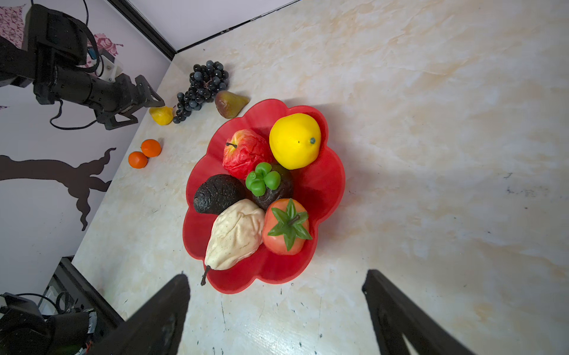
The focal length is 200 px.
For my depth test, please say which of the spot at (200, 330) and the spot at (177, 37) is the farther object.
The spot at (177, 37).

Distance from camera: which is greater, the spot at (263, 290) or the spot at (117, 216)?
The spot at (117, 216).

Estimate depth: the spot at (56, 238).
Roughly 56.5 centimetres.

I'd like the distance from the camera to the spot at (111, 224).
Roughly 51.5 centimetres.

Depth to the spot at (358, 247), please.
Roughly 22.8 centimetres.

